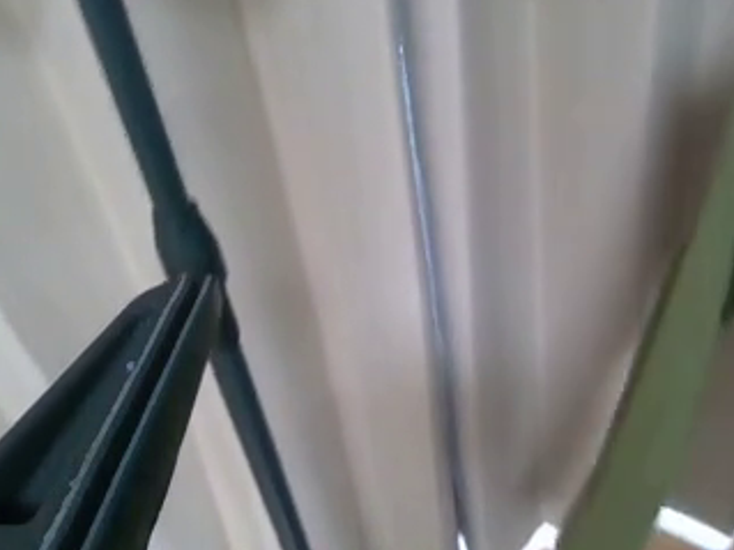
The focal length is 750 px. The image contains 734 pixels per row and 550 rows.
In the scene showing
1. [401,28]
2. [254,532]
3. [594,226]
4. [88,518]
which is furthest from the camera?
[254,532]

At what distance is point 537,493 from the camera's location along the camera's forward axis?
1049 millimetres

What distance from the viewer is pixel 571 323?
2.708 ft

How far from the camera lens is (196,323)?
16.4 cm

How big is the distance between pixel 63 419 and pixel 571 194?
64.8 centimetres

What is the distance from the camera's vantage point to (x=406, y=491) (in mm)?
963

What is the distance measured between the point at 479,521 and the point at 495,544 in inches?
2.99

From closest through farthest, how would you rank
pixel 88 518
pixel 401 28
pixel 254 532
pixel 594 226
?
pixel 88 518, pixel 401 28, pixel 594 226, pixel 254 532

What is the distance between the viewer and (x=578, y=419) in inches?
36.24

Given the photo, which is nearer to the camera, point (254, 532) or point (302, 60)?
point (302, 60)

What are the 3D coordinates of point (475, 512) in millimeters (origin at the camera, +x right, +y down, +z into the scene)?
(144, 313, 976)

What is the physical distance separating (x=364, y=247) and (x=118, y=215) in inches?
8.62

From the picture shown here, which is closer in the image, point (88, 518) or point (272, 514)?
point (88, 518)

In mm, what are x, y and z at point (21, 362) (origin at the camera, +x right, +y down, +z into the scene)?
(-333, 86, 766)

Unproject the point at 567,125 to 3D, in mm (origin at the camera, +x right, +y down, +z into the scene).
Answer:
(181, -134, 678)

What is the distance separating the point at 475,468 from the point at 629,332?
250 millimetres

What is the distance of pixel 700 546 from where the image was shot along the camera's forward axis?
1086 mm

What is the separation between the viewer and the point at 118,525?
12.3 centimetres

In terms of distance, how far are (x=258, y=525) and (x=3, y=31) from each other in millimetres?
681

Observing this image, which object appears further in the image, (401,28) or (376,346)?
(376,346)

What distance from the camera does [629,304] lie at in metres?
0.80

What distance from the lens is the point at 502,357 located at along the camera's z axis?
32.24 inches

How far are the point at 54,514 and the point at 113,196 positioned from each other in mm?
597
